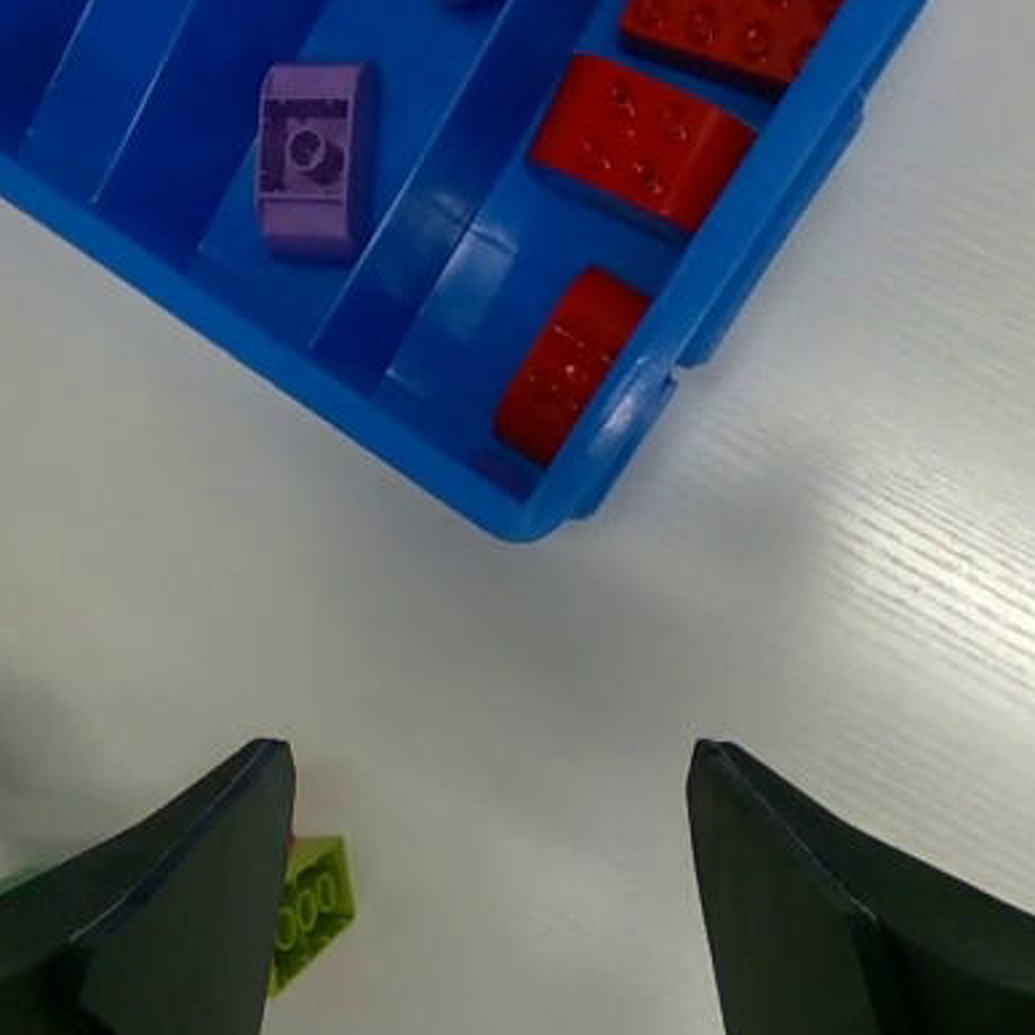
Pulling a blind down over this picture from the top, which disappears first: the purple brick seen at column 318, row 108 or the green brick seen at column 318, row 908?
the purple brick

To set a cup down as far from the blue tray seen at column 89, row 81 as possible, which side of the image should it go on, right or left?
right

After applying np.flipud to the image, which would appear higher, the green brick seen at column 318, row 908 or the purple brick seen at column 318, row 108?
the green brick

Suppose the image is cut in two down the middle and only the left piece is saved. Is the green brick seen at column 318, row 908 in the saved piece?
yes

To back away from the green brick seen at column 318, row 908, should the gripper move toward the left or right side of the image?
right

